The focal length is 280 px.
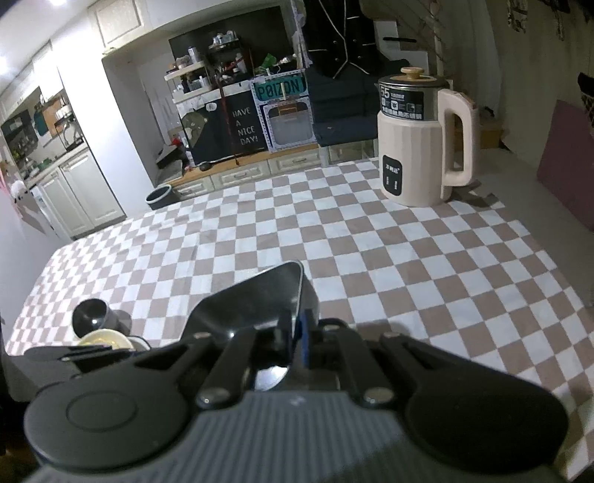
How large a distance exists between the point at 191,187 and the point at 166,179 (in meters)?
0.264

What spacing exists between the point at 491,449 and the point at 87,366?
24.5cm

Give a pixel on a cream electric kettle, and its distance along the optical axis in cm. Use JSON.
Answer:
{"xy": [423, 141], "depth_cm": 36.3}

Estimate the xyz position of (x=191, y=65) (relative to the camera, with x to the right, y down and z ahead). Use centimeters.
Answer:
(-77.3, -136.8, 156.5)

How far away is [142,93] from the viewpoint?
1836 millimetres

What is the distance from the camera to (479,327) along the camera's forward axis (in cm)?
26.4

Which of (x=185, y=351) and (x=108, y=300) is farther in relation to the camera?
(x=108, y=300)

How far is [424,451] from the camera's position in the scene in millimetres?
36

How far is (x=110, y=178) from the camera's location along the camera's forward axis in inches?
75.56

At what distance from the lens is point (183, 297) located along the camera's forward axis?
1.321 ft

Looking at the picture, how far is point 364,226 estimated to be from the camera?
43.3 centimetres

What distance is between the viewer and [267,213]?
517mm

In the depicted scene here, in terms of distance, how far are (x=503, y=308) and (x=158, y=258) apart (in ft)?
1.895

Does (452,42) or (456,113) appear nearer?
(456,113)

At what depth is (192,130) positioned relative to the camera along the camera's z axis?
1889 millimetres

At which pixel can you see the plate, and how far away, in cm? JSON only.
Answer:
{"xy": [104, 338], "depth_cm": 28.6}

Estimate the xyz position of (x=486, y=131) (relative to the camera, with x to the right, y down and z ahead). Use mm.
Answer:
(1790, -1142, 1959)

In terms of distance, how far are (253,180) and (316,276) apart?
1.906 m
